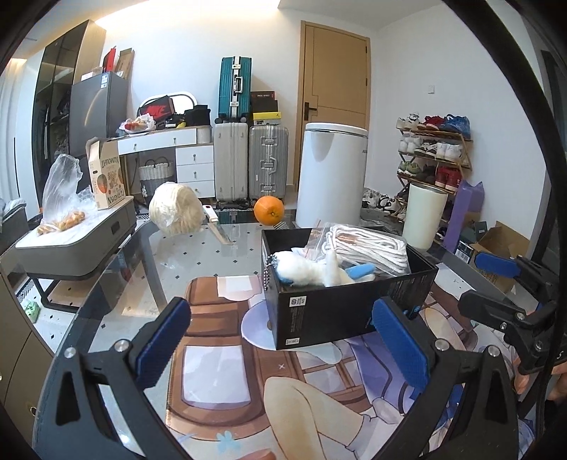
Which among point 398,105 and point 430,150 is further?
point 398,105

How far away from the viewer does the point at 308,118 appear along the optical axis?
217.3 cm

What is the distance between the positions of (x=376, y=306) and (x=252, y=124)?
1.973 metres

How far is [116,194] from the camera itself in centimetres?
85.7

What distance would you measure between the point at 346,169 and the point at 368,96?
2560 millimetres

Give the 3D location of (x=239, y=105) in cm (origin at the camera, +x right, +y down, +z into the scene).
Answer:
(-37.5, -111.2, 160.7)

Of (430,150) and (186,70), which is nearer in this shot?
(430,150)

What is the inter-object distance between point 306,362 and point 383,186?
2.488 meters

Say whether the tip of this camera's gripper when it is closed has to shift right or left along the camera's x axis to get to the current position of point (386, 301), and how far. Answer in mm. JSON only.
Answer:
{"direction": "right", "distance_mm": 53}

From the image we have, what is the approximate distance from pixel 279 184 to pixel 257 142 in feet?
1.450

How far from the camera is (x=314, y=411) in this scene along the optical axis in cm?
12.8

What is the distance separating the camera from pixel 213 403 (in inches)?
5.04

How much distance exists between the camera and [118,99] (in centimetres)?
136.3

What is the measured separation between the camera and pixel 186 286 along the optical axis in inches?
10.48

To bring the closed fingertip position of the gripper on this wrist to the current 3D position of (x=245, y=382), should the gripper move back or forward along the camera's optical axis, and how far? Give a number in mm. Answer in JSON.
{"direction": "forward", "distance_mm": 20}

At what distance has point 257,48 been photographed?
1671 mm

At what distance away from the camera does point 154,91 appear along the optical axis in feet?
5.318

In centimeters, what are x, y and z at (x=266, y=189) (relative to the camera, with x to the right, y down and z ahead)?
(-14.4, -41.1, 191.8)

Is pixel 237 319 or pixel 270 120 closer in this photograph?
pixel 237 319

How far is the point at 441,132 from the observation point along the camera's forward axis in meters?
1.139

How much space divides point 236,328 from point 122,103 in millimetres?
2509

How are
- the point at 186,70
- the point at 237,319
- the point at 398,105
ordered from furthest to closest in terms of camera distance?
1. the point at 398,105
2. the point at 186,70
3. the point at 237,319

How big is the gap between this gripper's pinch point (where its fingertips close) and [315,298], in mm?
45

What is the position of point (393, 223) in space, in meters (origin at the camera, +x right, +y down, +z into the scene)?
(0.303, -0.033, 0.542)

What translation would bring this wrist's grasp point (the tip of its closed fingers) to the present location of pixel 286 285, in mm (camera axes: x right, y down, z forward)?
(4, 8, 51)

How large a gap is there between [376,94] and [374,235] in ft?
8.791

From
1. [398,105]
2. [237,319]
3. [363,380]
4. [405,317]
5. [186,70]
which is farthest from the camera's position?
[398,105]
